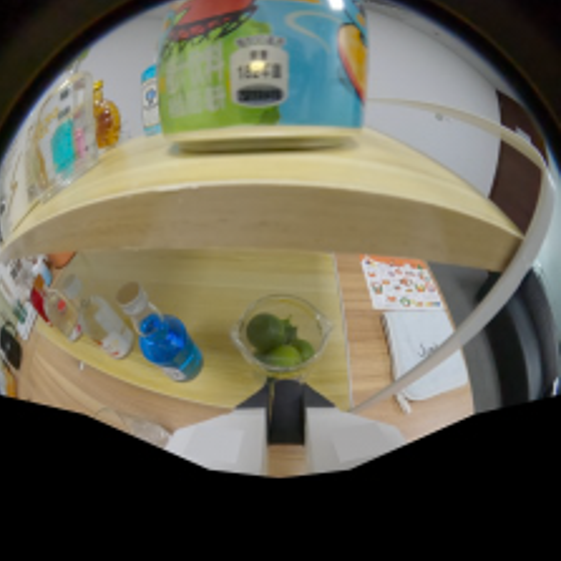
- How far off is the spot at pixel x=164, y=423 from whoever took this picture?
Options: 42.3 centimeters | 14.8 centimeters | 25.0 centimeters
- 25.0 centimeters
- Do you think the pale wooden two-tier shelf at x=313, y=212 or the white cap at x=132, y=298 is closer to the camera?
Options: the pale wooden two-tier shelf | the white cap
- the pale wooden two-tier shelf
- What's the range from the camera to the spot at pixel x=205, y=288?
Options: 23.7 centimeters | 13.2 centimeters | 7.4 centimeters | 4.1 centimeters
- 23.7 centimeters
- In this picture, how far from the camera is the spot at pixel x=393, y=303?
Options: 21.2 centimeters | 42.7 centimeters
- 42.7 centimeters
